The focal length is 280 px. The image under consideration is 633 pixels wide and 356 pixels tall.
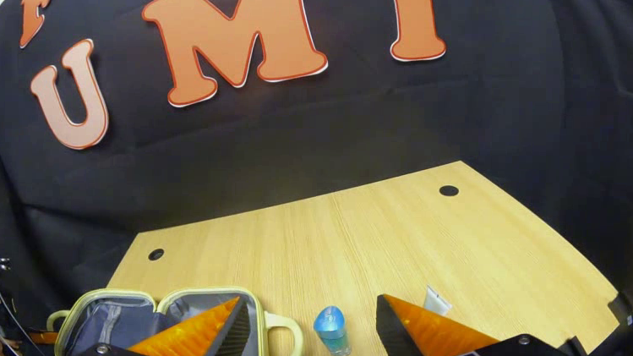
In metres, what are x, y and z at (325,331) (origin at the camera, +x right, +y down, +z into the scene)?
(0.014, 0.211, 0.280)

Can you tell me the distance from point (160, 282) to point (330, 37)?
2.467 feet

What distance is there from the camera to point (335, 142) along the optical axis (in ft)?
2.187

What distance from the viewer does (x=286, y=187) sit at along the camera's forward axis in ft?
2.366

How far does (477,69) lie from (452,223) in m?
0.478

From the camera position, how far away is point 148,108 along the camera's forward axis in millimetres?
520

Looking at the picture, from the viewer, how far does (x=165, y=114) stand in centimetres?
53.9

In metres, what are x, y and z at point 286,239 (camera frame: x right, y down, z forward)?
(-0.072, 0.167, 0.629)

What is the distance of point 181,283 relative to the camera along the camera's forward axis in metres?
0.528

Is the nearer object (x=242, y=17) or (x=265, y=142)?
(x=242, y=17)

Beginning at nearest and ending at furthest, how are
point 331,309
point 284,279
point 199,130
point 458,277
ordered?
point 331,309 < point 458,277 < point 284,279 < point 199,130

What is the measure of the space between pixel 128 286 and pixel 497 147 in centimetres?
119.1

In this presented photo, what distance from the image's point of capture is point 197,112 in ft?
1.813

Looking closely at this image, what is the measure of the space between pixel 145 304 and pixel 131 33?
2.141 ft

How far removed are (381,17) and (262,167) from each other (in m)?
0.507

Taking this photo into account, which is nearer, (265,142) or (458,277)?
(458,277)

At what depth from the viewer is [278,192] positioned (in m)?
0.726

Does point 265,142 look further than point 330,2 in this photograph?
Yes

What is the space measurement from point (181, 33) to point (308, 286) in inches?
25.21

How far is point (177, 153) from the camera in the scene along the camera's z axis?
0.602 metres

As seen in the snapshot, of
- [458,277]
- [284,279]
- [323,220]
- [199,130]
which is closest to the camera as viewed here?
[458,277]

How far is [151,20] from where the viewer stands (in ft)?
1.320

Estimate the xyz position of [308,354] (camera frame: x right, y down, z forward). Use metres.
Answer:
(-0.008, 0.319, 0.347)
